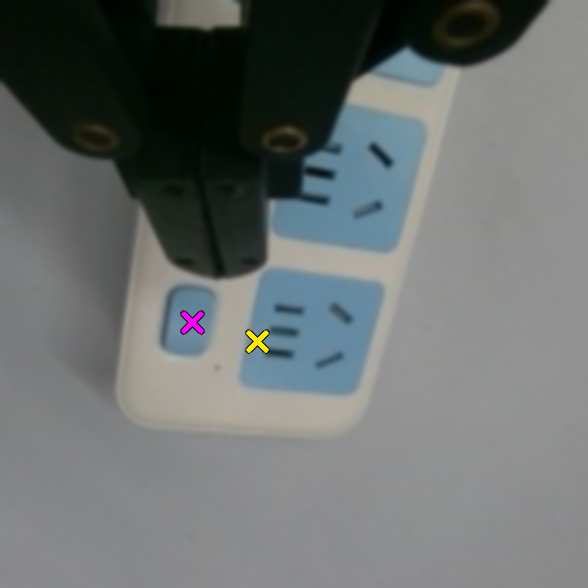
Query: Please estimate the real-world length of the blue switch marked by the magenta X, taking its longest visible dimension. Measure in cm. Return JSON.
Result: {"estimate_cm": 1.8}
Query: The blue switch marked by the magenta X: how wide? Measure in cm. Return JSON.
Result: {"estimate_cm": 1.1}
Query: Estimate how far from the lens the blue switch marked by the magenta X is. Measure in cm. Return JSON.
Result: {"estimate_cm": 14.3}
